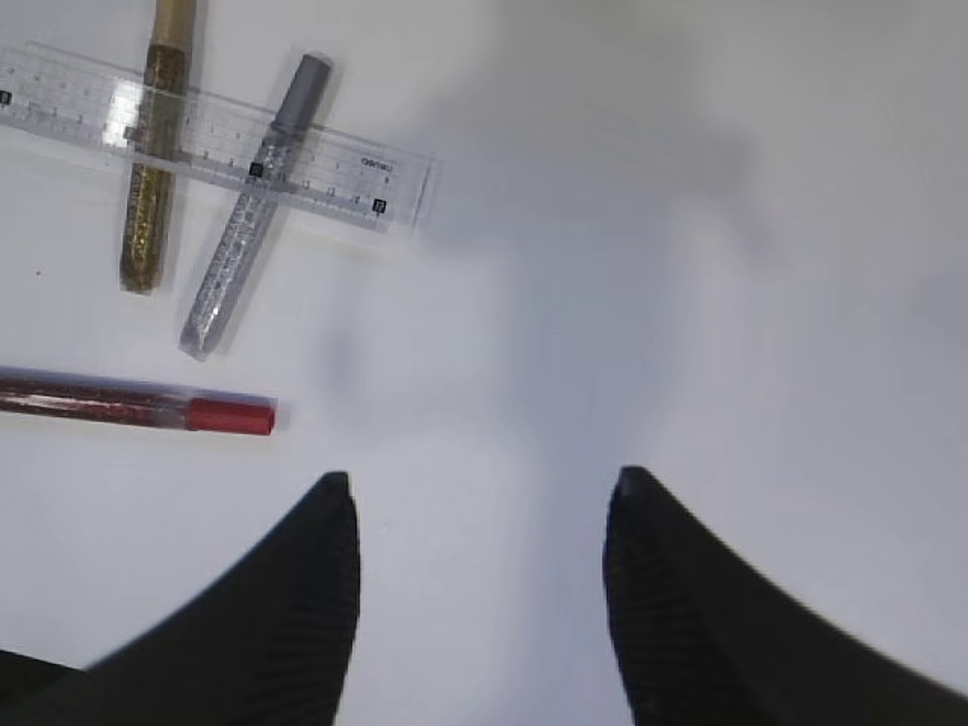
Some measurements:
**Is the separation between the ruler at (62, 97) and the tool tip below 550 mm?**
yep

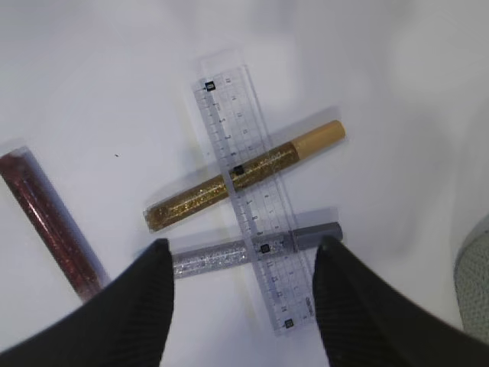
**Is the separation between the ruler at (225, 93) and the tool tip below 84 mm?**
nope

